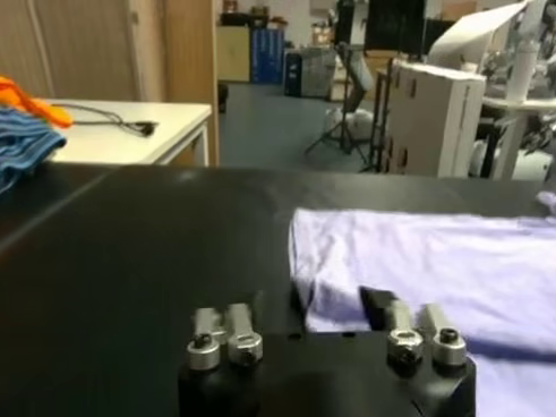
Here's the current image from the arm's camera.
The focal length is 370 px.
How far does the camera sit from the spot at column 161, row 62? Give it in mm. About 2030 mm
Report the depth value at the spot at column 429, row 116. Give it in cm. About 135.0 cm
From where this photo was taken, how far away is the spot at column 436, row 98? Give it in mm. About 1288 mm
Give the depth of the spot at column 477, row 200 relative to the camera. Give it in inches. About 19.7 in
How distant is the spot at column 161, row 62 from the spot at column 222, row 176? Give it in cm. About 172.3 cm
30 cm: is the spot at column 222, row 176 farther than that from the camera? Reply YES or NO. YES
